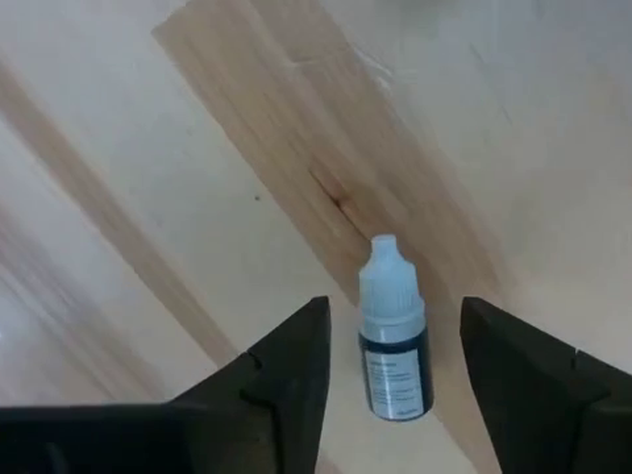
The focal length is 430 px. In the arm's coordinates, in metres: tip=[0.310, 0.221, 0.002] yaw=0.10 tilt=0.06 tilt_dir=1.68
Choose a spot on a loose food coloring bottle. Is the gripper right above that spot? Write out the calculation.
Loose food coloring bottle: pixel (393, 354)
Going straight down, the gripper lands at: (396, 311)
Gap right in the picture ≈ 0.000 m
Gap up in the picture ≈ -0.011 m
Picture right, in the arm's axes = (cos(yaw), sin(yaw)) = (cos(0.10), sin(0.10)) = (0.995, 0.100)
Picture up, in the arm's axes = (-sin(yaw), cos(yaw)) = (-0.100, 0.995)
Move = gap right * picture right + gap up * picture up = 0.000 * (0.995, 0.100) + (-0.011) * (-0.100, 0.995) = (0.001, -0.011) m
Goal = tip + move = (0.310, 0.221) + (0.001, -0.011) = (0.311, 0.210) m
Distance to move = sqrt(0.001^2 + (-0.011)^2) = 0.011 m
Lined up (within 0.02 m)? 0.011 < 0.02, so yes
